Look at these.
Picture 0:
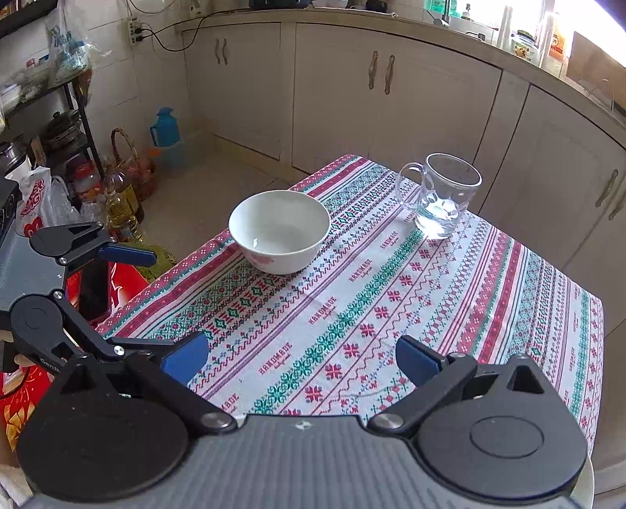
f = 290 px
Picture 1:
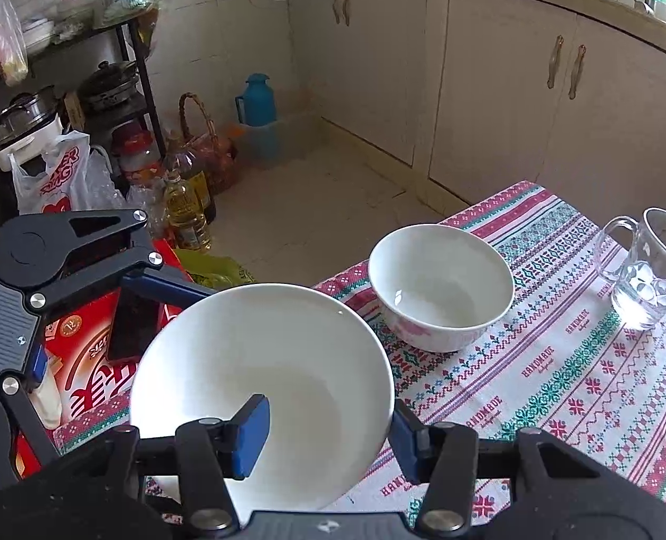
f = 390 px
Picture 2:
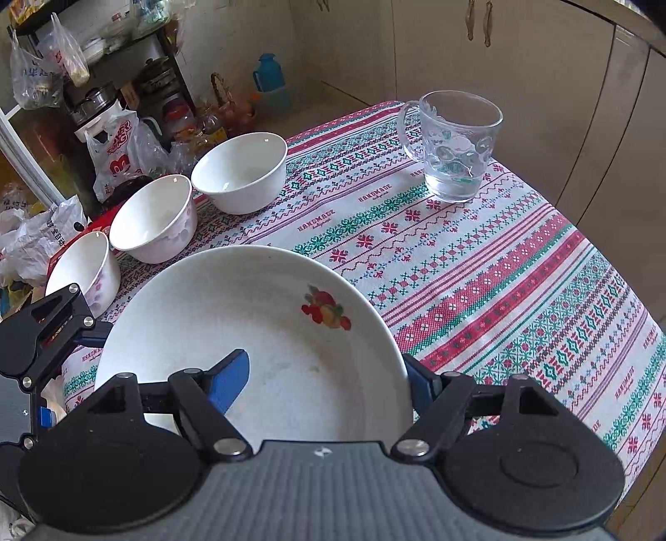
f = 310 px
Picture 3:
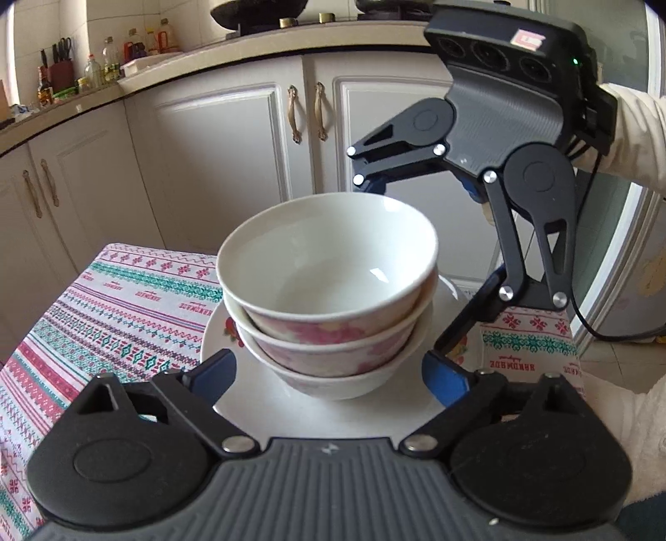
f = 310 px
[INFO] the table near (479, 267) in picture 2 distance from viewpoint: 25.1 cm
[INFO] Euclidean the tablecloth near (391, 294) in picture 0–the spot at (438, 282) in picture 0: 6.6 cm
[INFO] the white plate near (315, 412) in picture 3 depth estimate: 18.9 cm
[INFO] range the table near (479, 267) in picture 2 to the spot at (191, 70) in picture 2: 171.1 cm
